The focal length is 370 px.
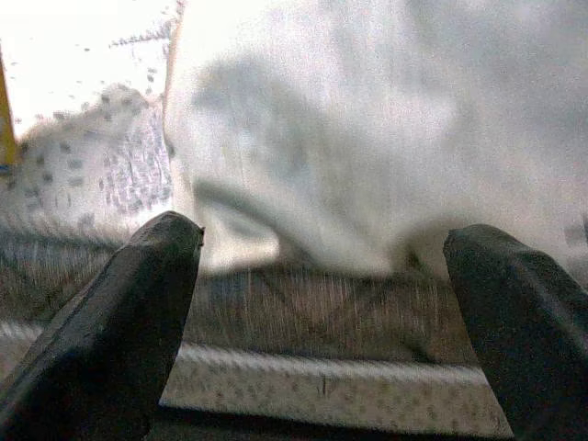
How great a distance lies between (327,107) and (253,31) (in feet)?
0.133

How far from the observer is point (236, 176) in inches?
6.08

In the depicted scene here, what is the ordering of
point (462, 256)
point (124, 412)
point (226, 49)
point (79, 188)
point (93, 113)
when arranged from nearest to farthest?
point (124, 412)
point (462, 256)
point (226, 49)
point (79, 188)
point (93, 113)

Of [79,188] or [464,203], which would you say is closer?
[464,203]

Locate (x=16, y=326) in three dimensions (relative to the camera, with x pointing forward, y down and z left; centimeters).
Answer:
(21.8, 6.3, 16.0)

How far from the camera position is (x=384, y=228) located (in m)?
0.140

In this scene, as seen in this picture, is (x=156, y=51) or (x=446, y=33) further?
(x=156, y=51)

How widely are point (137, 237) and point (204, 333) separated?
0.454ft

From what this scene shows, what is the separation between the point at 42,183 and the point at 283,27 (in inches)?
6.85

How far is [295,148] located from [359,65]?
1.43 inches

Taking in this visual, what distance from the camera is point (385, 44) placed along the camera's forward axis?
12.1cm

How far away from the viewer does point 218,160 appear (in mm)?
155

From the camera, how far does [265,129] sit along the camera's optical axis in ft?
0.469

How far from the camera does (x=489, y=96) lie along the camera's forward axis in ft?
0.386

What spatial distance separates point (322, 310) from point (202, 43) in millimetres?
131

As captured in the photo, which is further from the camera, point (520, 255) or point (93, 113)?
point (93, 113)

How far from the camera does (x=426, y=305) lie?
18.0cm

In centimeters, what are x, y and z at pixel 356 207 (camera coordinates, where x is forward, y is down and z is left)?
(14.1, -0.4, -2.3)

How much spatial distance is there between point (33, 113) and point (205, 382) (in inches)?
8.78

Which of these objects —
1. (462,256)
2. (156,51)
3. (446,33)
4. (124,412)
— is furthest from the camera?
(156,51)

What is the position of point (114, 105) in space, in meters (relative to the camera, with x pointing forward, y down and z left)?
(0.279, -0.083, 0.134)

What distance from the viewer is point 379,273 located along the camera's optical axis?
161 millimetres

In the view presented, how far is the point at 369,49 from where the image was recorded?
123 millimetres
